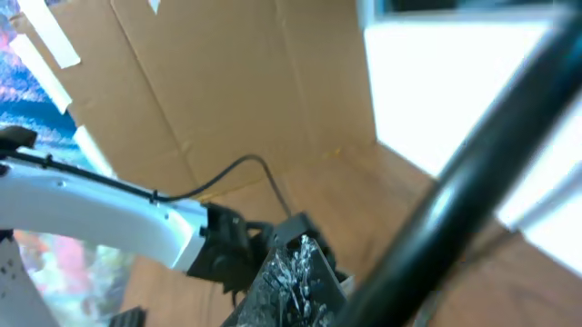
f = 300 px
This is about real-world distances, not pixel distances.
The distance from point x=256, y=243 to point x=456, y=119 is 47 centimeters.
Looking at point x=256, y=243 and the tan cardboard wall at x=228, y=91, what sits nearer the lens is point x=256, y=243.
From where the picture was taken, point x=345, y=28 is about 80 centimeters away.
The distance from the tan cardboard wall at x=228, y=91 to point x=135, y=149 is 31 centimeters.
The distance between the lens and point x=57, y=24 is 67 centimeters.
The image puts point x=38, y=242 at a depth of 88 centimeters.
